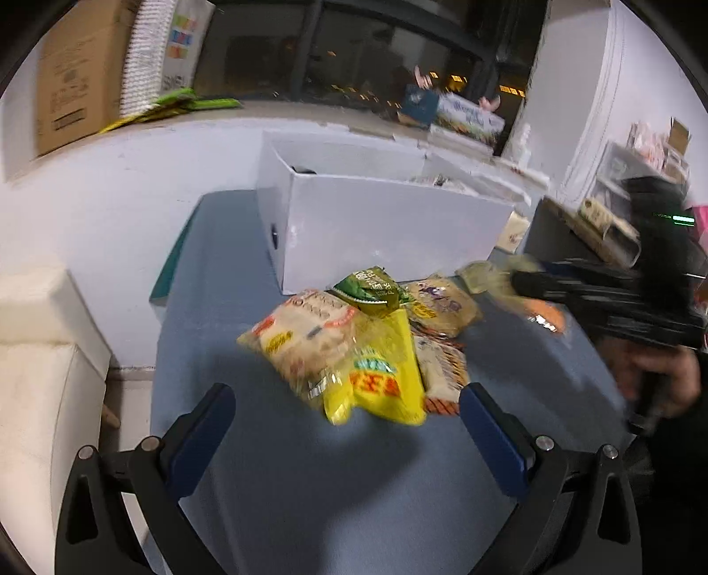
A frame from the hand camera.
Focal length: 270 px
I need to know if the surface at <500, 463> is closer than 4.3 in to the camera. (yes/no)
Yes.

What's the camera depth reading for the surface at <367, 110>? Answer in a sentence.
Its depth is about 32.6 in.

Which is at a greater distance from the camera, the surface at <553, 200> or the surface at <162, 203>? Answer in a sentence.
My answer is the surface at <553, 200>.

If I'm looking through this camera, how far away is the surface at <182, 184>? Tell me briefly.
About 14.6 in from the camera.

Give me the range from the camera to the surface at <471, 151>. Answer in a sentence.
Its depth is about 25.2 in.

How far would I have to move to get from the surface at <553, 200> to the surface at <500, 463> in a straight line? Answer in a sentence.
The distance is about 33.4 in.

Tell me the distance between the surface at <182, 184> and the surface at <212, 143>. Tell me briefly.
Close to 3.6 in.

